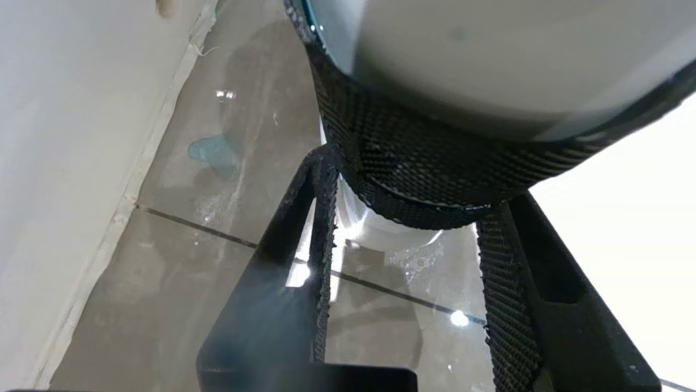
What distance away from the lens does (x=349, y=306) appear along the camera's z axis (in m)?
0.237

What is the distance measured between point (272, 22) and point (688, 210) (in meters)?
0.272

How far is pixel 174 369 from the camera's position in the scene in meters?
0.228

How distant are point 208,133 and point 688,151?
0.927ft

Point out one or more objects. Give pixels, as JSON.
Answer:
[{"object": "white cylindrical container", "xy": [505, 20]}]

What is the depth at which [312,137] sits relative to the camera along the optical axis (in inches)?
10.14

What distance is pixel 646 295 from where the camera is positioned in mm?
231

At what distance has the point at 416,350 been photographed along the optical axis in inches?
9.10

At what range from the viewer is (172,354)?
230 mm

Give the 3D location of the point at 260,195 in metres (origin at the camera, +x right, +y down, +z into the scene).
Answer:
(-0.050, -0.001, 0.249)

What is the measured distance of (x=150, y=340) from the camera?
9.12 inches

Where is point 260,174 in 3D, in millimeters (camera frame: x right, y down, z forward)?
(-50, -12, 252)

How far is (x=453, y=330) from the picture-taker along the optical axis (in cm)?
23.3

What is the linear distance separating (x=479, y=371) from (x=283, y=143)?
0.165 meters

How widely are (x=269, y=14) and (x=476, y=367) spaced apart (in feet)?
0.791
